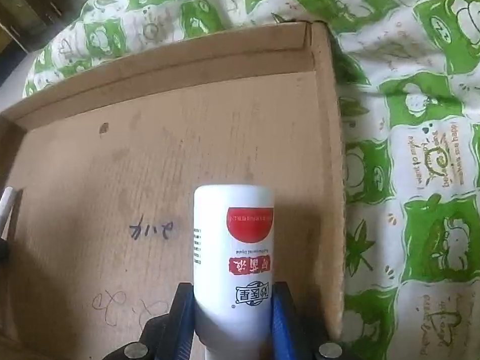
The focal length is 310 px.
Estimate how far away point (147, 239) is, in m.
0.165
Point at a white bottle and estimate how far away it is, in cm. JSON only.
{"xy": [232, 218], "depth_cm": 9.7}
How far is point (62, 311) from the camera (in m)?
0.167
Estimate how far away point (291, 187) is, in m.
0.150
